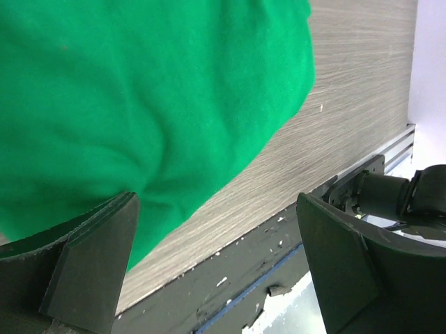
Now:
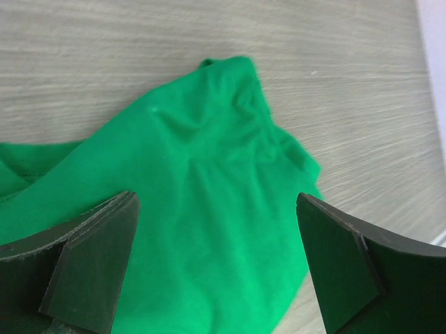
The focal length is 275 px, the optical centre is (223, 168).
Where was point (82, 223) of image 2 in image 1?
on the gripper
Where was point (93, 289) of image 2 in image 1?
on the gripper
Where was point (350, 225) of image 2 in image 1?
on the gripper
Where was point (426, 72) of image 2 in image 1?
out of view
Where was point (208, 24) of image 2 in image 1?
out of view
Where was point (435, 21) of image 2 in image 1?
out of view
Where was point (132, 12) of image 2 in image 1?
out of view
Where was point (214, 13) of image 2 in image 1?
out of view
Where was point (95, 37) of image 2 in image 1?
out of view
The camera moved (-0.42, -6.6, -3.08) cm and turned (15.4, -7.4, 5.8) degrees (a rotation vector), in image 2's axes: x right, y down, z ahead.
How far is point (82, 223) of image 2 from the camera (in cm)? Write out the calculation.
In image 1: it moves with the camera, so can't triangulate
Depth ≈ 9.9 cm
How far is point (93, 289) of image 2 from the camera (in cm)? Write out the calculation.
In image 1: it moves with the camera, so can't triangulate
Depth ≈ 9.7 cm
